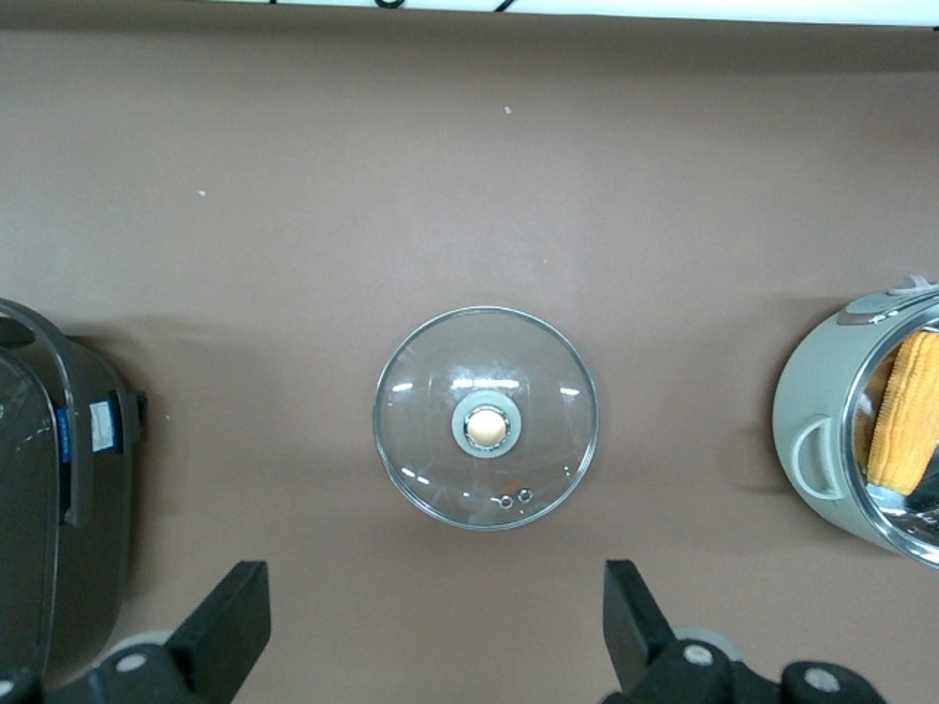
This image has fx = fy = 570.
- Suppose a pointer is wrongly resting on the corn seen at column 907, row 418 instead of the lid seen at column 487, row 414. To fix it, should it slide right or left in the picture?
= left
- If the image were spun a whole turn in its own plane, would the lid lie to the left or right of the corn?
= left
